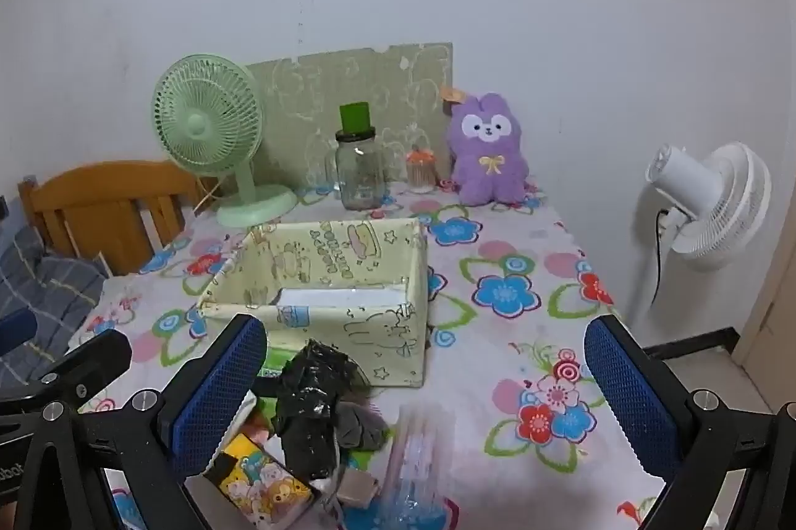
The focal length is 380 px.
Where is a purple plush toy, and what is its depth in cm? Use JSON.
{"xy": [485, 132], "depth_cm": 65.8}
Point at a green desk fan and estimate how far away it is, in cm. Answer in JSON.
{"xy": [207, 107], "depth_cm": 51.0}
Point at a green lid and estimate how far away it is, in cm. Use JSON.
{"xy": [355, 115], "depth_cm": 61.9}
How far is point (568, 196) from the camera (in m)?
0.811
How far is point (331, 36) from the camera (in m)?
0.679
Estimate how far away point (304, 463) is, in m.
0.206
